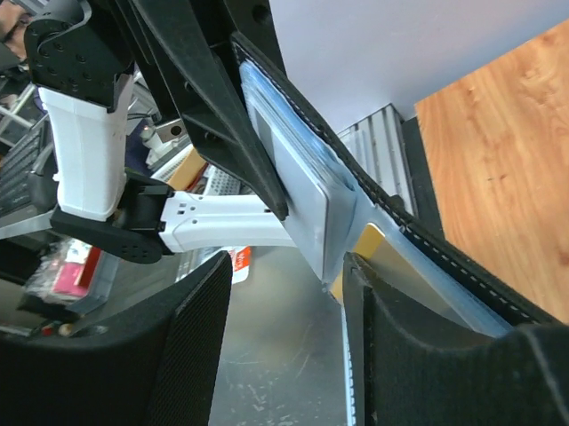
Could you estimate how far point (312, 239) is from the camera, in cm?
14.7
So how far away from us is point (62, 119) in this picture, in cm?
31.8
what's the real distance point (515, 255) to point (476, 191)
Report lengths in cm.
10.4
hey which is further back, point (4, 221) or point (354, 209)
point (4, 221)
